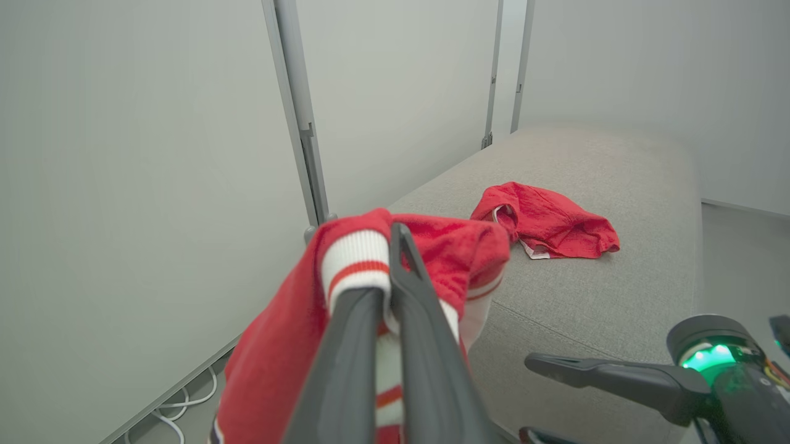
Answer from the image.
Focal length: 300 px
<question>Of the grey partition post at (516,108) and the plain red garment at (560,232), which is a longer way from the camera?</question>
<answer>It would be the grey partition post.</answer>
<question>Find the real distance, not the image one, between the plain red garment at (560,232) and the grey partition post at (516,108). Report lengths in inches.</question>
<answer>It comes to 42.2 inches.</answer>
<question>Longest visible extent of the plain red garment at (560,232)? Report lengths in inches.</question>
<answer>About 7.7 inches.</answer>
